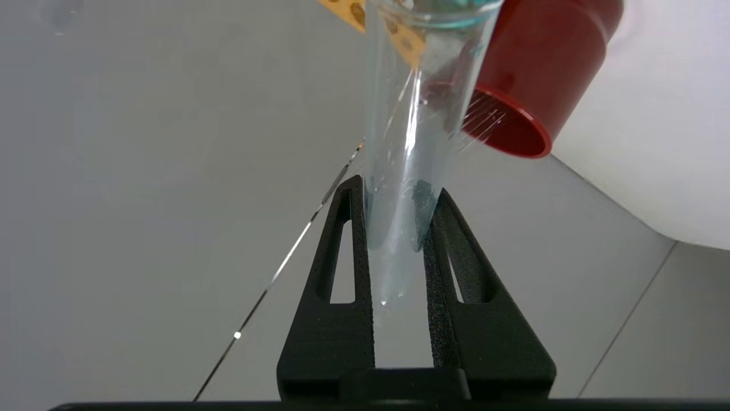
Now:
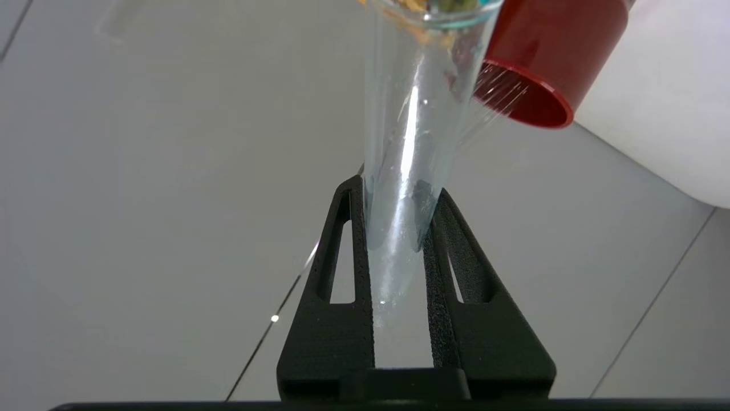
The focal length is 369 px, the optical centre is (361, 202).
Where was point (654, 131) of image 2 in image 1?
[623, 165]
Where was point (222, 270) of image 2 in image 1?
[181, 283]
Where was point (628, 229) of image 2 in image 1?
[596, 259]
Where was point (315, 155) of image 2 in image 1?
[287, 168]
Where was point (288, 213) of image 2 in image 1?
[256, 226]
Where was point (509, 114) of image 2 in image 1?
[485, 141]
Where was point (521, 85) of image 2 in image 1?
[498, 112]
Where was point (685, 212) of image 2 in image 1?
[648, 245]
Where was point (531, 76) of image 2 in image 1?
[510, 103]
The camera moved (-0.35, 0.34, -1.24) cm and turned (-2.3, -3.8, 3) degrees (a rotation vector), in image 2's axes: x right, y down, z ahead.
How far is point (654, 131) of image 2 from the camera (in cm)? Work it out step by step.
Same point in image 1: (623, 165)
Lens distortion: small
With the camera's turn undone = (623, 165) rotated by (2.3, 3.8, -3) degrees = (660, 133)
Disparity in x = 660 - 654 = 6 px, too small to triangulate
Depth ≈ 36.3 cm
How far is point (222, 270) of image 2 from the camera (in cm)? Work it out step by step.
Same point in image 1: (181, 283)
Lens distortion: small
With the camera's turn undone = (181, 283) rotated by (2.3, 3.8, -3) degrees = (216, 274)
Disparity in x = 216 - 222 = -6 px, too small to triangulate
Depth ≈ 45.0 cm
